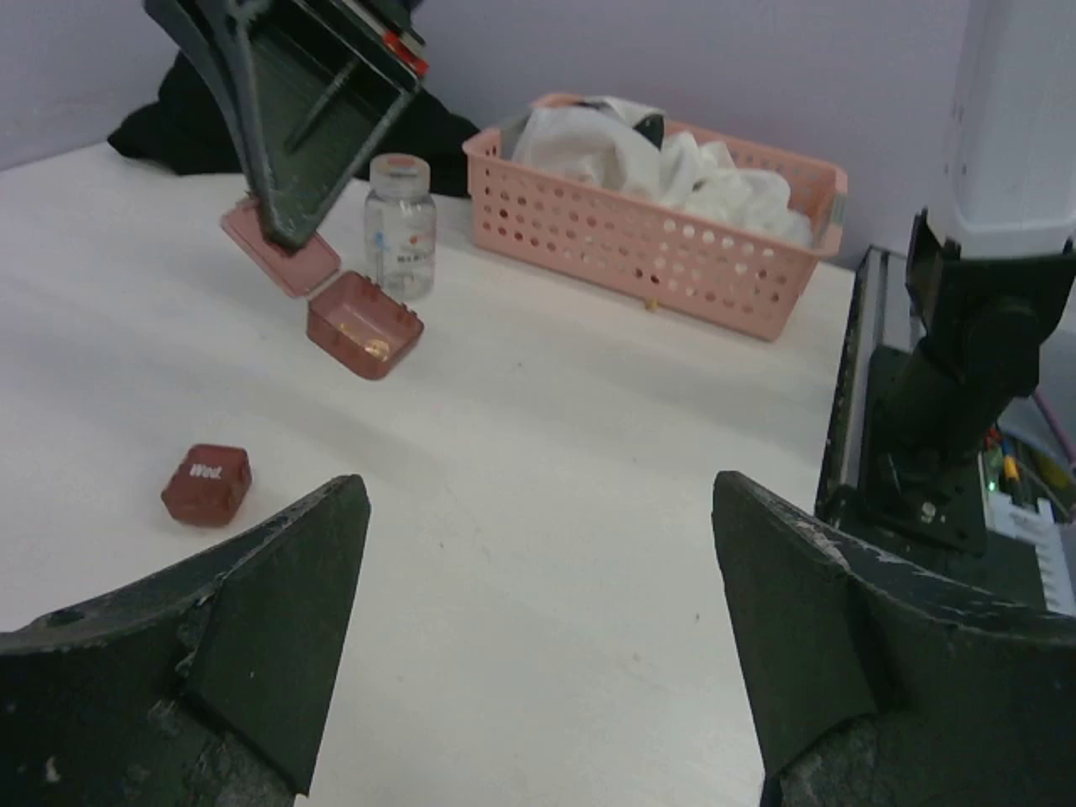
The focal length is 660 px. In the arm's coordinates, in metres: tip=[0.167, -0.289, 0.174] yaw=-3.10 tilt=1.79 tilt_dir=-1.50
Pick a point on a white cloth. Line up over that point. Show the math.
White cloth: at (584, 143)
Going straight down, the gripper lands at: (487, 783)
Error right in the picture: about 0.039 m
Error up in the picture: about 0.418 m
Picture right, in the arm's axes = (cos(yaw), sin(yaw)) = (cos(-3.10), sin(-3.10)) = (-0.999, -0.042)
Picture up, in the arm's axes = (-sin(yaw), cos(yaw)) = (0.042, -0.999)
Move = error right * picture right + error up * picture up = 0.039 * (-0.999, -0.042) + 0.418 * (0.042, -0.999) = (-0.021, -0.419) m
New position = tip + move = (0.167, -0.289) + (-0.021, -0.419) = (0.146, -0.708) m
Distance to move = sqrt((-0.021)^2 + (-0.419)^2) = 0.420 m
Lined up already (within 0.02 m)? 0.420 >= 0.02, so no
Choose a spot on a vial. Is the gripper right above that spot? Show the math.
Vial: at (400, 214)
Going straight down, the gripper lands at: (487, 783)
Error right in the picture: about -0.086 m
Error up in the picture: about 0.323 m
Picture right, in the arm's axes = (cos(yaw), sin(yaw)) = (cos(-3.10), sin(-3.10)) = (-0.999, -0.042)
Picture up, in the arm's axes = (-sin(yaw), cos(yaw)) = (0.042, -0.999)
Move = error right * picture right + error up * picture up = -0.086 * (-0.999, -0.042) + 0.323 * (0.042, -0.999) = (0.099, -0.319) m
New position = tip + move = (0.167, -0.289) + (0.099, -0.319) = (0.266, -0.608) m
Distance to move = sqrt(0.099^2 + (-0.319)^2) = 0.334 m
Lined up (within 0.02 m)? 0.334 >= 0.02, so no
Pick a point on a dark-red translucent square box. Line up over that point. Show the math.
Dark-red translucent square box: at (207, 488)
Going straight down, the gripper lands at: (487, 783)
Error right in the picture: about -0.140 m
Error up in the picture: about 0.112 m
Picture right, in the arm's axes = (cos(yaw), sin(yaw)) = (cos(-3.10), sin(-3.10)) = (-0.999, -0.042)
Picture up, in the arm's axes = (-sin(yaw), cos(yaw)) = (0.042, -0.999)
Move = error right * picture right + error up * picture up = -0.140 * (-0.999, -0.042) + 0.112 * (0.042, -0.999) = (0.145, -0.106) m
New position = tip + move = (0.167, -0.289) + (0.145, -0.106) = (0.312, -0.395) m
Distance to move = sqrt(0.145^2 + (-0.106)^2) = 0.180 m
Lined up already (within 0.02 m)? 0.180 >= 0.02, so no
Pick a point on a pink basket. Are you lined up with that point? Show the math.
Pink basket: at (708, 269)
Going straight down, the gripper lands at: (487, 783)
Error right in the picture: about 0.139 m
Error up in the picture: about 0.343 m
Picture right, in the arm's axes = (cos(yaw), sin(yaw)) = (cos(-3.10), sin(-3.10)) = (-0.999, -0.042)
Picture up, in the arm's axes = (-sin(yaw), cos(yaw)) = (0.042, -0.999)
Move = error right * picture right + error up * picture up = 0.139 * (-0.999, -0.042) + 0.343 * (0.042, -0.999) = (-0.124, -0.348) m
New position = tip + move = (0.167, -0.289) + (-0.124, -0.348) = (0.043, -0.637) m
Distance to move = sqrt((-0.124)^2 + (-0.348)^2) = 0.369 m
Lined up (within 0.02 m)? 0.369 >= 0.02, so no
